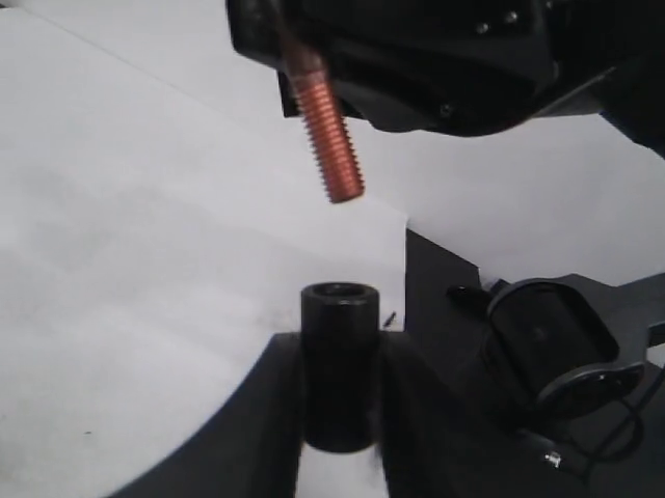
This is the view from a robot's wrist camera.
Operator: For this image, determine the depth of the black sleeve seen at 337,372.
(a) 10.4 centimeters
(b) 4.9 centimeters
Robot: a
Operator: Give the depth of the spot at pixel 507,295 relative to the camera.
(a) 42.8 centimeters
(b) 68.5 centimeters
Robot: a
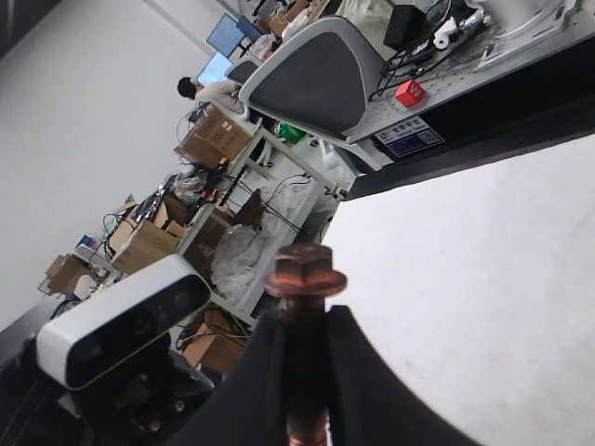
Operator: For this image, determine the depth of the copper bolt seen at 305,279.
(a) 83.2 centimeters
(b) 41.3 centimeters
(c) 20.5 centimeters
(d) 10.2 centimeters
Robot: d
Operator: Give the depth of the spot at pixel 236,18 relative to the camera.
(a) 234.7 centimeters
(b) 419.4 centimeters
(c) 131.3 centimeters
(d) 749.6 centimeters
Robot: b
